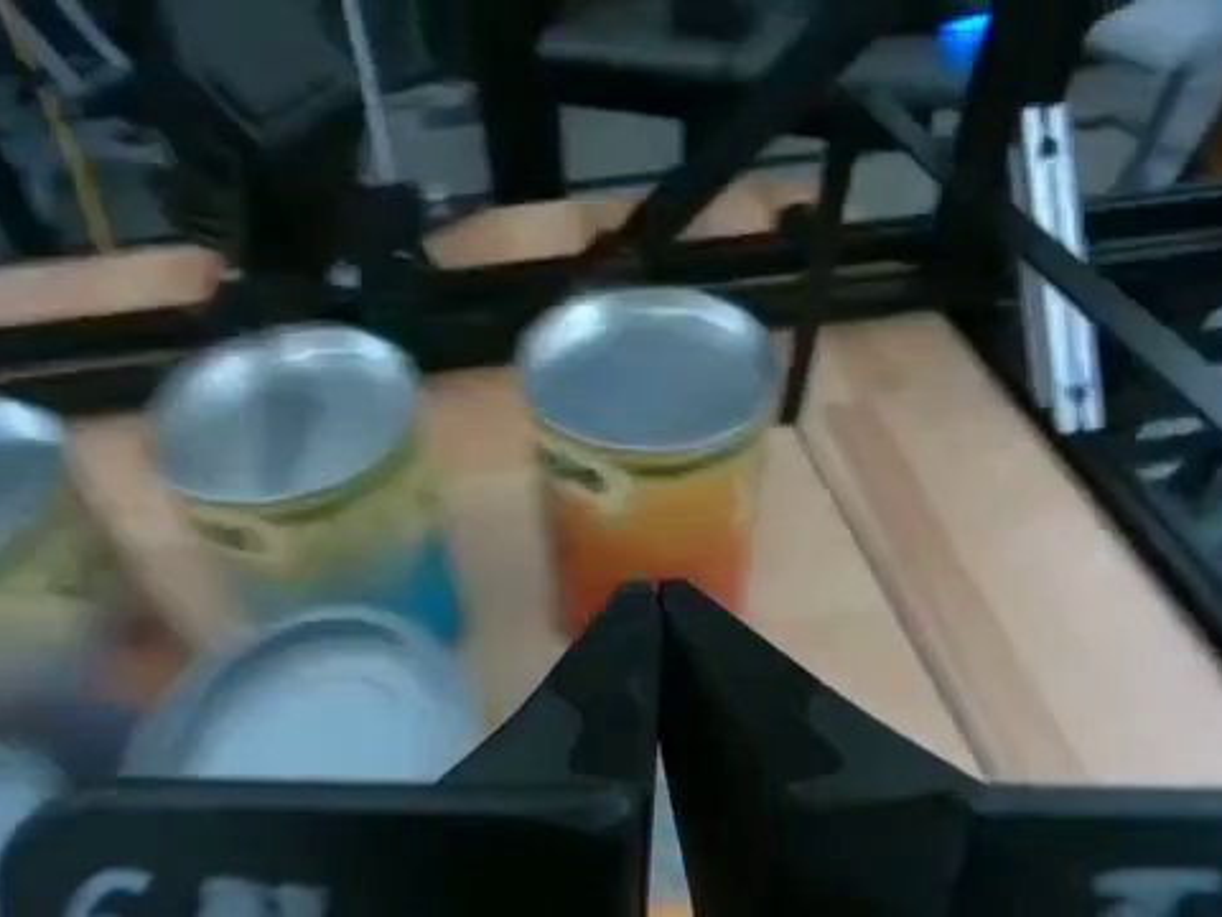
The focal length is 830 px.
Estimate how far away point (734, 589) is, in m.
0.246
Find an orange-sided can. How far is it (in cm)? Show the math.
Pixel: (640, 472)
Edges: (542, 469), (761, 435)
Span in pixels = sqrt((761 - 542)^2 + (469 - 435)^2) = 222 px
True span ≈ 5.6 cm
Distance = focal length * true span / span in pixels = 830 * 5.6 / 222 = 20.9 cm
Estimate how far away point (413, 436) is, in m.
0.216
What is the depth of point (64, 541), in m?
0.206
